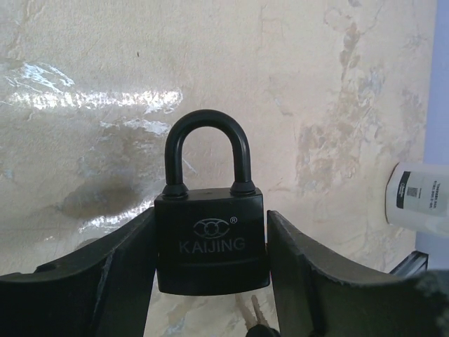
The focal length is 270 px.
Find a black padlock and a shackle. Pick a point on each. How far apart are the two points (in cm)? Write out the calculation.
Black padlock: at (211, 231), depth ≈ 12.6 cm
Shackle: at (206, 117), depth ≈ 13.0 cm
Difference across the image ≈ 5.3 cm
Depth difference = 13.0 - 12.6 = 0.4 cm
Straight-line distance = √(difference across the image² + depth difference²) = √(5.3² + 0.4²) = 5.3 cm
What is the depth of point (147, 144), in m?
0.197
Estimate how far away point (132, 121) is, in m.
0.188
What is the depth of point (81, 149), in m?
0.171
